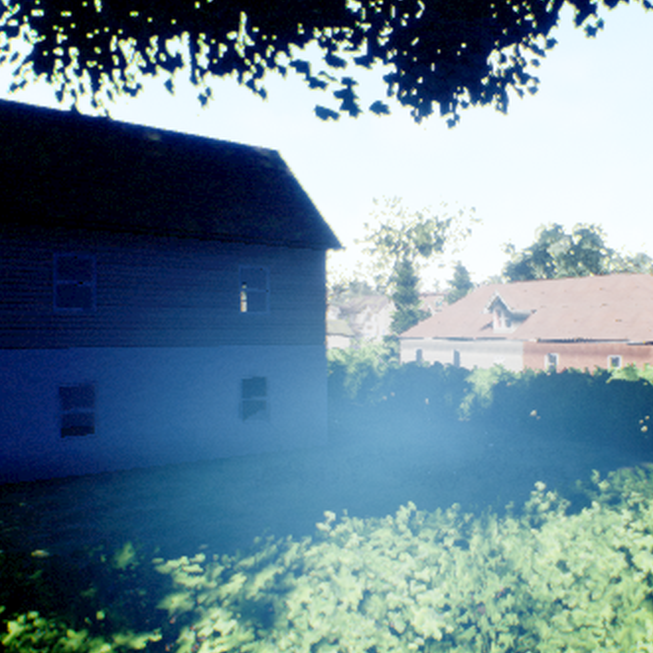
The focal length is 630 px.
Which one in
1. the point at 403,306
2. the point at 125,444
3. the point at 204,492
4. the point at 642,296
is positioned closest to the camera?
the point at 204,492

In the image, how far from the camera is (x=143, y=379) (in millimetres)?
19640

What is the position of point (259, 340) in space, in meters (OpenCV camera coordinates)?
(-1.99, 0.50, 21.23)

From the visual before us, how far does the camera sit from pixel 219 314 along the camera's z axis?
2068 centimetres

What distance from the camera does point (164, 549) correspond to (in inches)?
478

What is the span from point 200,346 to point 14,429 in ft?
17.0

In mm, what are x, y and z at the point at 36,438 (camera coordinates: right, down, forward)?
(-7463, 3053, 18438)

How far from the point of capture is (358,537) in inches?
219

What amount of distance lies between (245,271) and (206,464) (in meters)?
11.1

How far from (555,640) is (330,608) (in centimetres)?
222

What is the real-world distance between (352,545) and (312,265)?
17.0m

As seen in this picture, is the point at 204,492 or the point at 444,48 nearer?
the point at 444,48

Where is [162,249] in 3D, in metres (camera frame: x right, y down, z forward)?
(-4.59, -2.20, 19.94)

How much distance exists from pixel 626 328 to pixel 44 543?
3202 centimetres

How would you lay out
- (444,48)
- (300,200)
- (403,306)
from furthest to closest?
1. (403,306)
2. (300,200)
3. (444,48)

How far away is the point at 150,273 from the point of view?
1979 centimetres

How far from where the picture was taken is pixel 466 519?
594 centimetres

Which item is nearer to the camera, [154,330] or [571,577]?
[571,577]

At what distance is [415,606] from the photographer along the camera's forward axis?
4601mm

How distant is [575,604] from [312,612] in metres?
2.59

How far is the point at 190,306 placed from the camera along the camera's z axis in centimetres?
2027

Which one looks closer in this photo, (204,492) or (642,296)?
(204,492)

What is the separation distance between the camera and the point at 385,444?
864 inches
